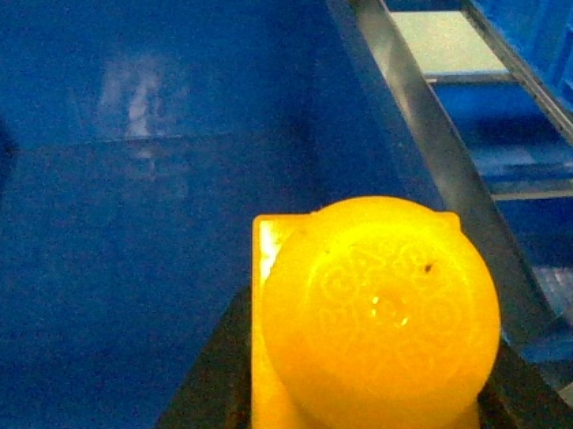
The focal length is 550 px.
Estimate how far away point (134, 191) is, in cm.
51.8
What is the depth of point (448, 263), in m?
0.07
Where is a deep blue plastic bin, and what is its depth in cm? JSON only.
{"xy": [67, 151], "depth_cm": 55.6}
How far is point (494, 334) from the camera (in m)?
0.07
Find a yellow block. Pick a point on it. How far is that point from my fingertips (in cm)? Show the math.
Where the fingertips would meet: at (337, 312), depth ~ 10.0 cm
Yellow block: at (377, 308), depth ~ 6.3 cm
Forward = object depth - fingertip depth = 6.3 - 10.0 = -3.7 cm
Right of the fingertips ~ 0.1 cm
Down from the fingertips ~ -0.9 cm
Distance = sqrt(forward**2 + right**2 + down**2) = sqrt((-3.7)**2 + 0.1**2 + (-0.9)**2) = 3.8 cm
